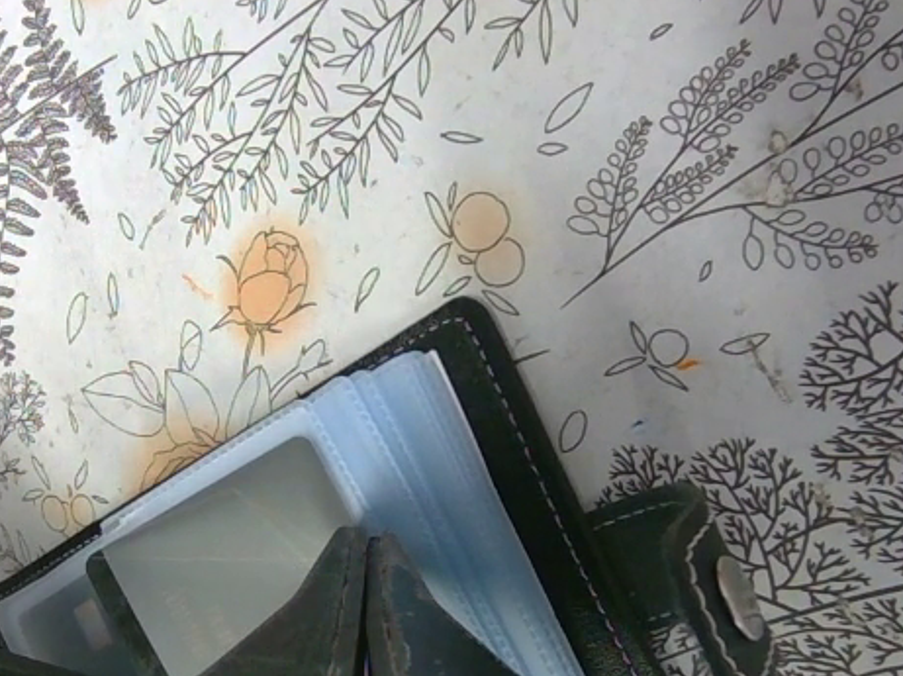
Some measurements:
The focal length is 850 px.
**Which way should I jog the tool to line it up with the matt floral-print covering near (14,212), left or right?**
left

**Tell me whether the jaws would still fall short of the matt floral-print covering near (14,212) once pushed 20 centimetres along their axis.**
nope

